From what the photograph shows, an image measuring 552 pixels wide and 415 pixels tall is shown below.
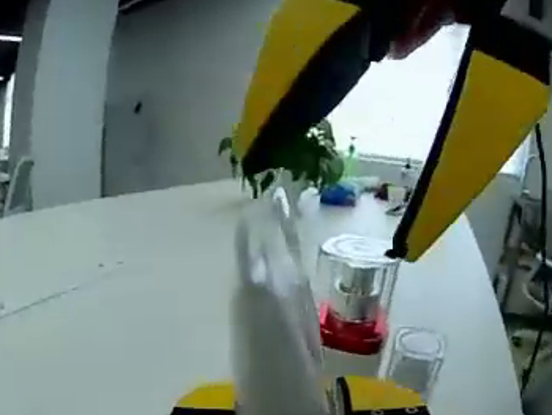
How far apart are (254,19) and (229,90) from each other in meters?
0.668

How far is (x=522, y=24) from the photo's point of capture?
0.063m

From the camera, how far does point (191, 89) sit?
9.302 ft

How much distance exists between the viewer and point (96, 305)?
0.386 m

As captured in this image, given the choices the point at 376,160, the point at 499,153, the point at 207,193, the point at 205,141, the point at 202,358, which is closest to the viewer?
the point at 499,153

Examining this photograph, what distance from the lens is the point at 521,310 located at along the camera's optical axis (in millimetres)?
1580

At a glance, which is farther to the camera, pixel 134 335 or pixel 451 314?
pixel 451 314

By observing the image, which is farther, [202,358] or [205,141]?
[205,141]

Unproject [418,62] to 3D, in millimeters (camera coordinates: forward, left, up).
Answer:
(2102, -1006, 1065)

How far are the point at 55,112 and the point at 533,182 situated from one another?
3.612 meters

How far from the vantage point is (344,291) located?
0.485 feet

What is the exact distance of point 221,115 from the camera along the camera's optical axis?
108.01 inches

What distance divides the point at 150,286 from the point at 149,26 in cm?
350.0

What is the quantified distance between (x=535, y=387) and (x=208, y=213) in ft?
2.821

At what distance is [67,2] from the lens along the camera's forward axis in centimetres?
200.2

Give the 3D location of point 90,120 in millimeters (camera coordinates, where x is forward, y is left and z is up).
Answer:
(2532, 1620, 766)

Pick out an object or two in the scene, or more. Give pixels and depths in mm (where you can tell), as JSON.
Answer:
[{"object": "red band", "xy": [352, 329]}, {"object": "white squeeze tube", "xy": [276, 382], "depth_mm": 70}, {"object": "smaller clear jar", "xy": [415, 358]}]

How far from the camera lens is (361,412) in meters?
0.075
